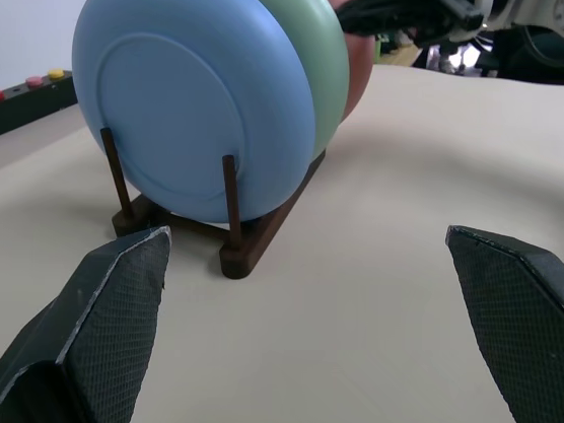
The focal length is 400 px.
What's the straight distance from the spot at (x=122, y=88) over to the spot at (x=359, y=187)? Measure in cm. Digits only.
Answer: 23.6
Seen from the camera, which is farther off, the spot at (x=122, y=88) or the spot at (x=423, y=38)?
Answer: spot at (x=423, y=38)
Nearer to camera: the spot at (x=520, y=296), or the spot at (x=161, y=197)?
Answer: spot at (x=520, y=296)
